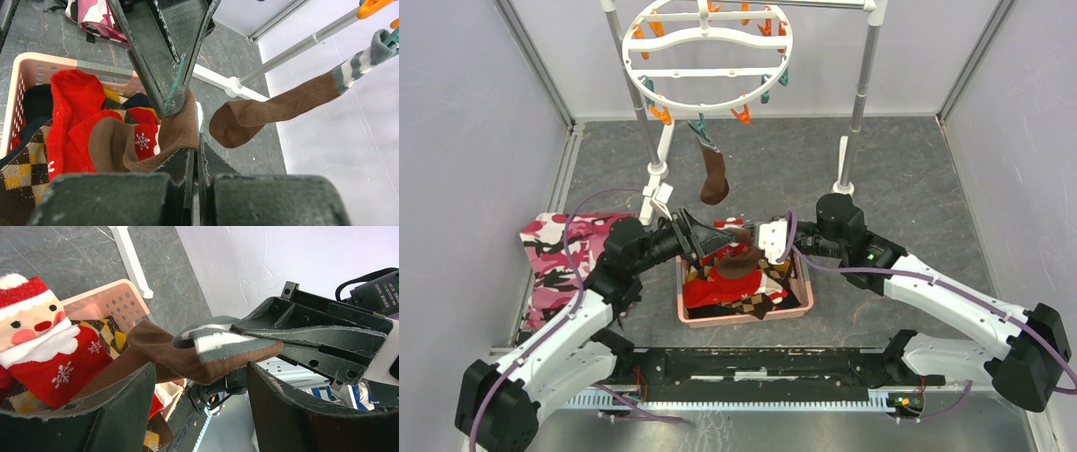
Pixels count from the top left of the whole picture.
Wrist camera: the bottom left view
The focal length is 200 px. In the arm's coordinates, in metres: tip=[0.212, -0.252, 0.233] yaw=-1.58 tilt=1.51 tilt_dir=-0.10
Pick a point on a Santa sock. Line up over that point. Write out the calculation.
Santa sock: pixel (42, 334)
Going straight down, the gripper lands at: (200, 365)
Gap right in the image: about -0.062 m
Gap up in the image: about 0.042 m
Image right, in the arm's axes = (cos(yaw), sin(yaw)) = (cos(-1.58), sin(-1.58)) = (-0.009, -1.000)
Image up, in the arm's axes = (-sin(yaw), cos(yaw)) = (1.000, -0.009)
Move = gap right * image right + gap up * image up = -0.062 * (-0.009, -1.000) + 0.042 * (1.000, -0.009) = (0.043, 0.062) m
Target = tip + move = (0.212, -0.252) + (0.043, 0.062) = (0.255, -0.190) m
Length of the move = sqrt(0.043^2 + 0.062^2) = 0.075 m
Lined up to begin with (within 0.02 m)? 0.075 >= 0.02, so no
